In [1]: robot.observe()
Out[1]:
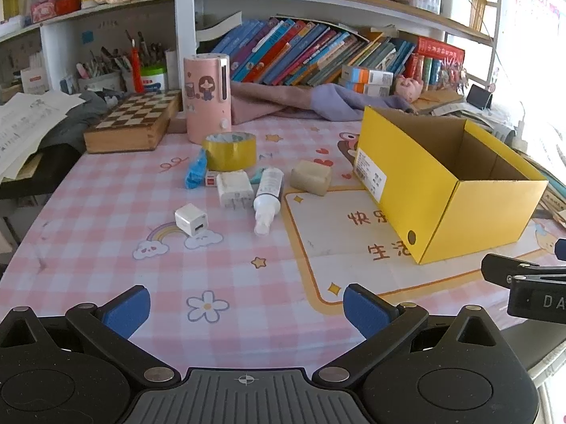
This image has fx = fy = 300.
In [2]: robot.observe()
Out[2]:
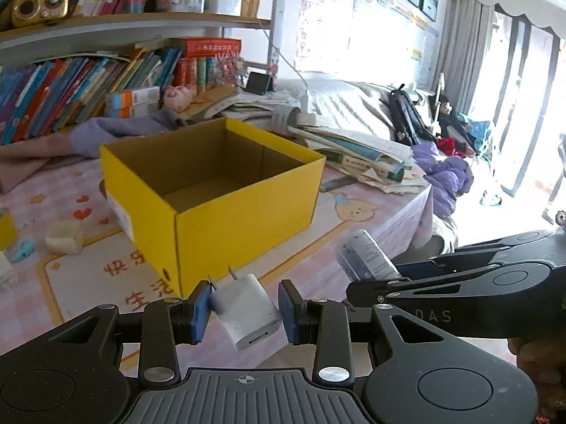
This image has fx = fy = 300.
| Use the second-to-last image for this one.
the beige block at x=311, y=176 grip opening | 59 mm. |
